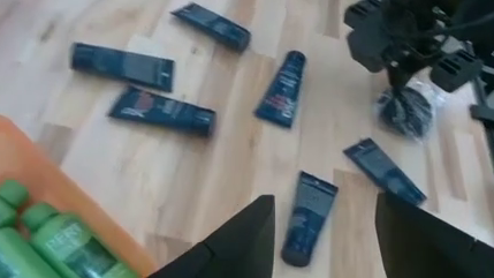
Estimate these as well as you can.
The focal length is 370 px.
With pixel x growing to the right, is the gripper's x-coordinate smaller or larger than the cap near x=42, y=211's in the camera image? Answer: larger
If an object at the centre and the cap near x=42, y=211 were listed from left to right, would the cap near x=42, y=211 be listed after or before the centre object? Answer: before
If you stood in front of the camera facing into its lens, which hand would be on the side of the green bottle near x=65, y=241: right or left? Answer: right
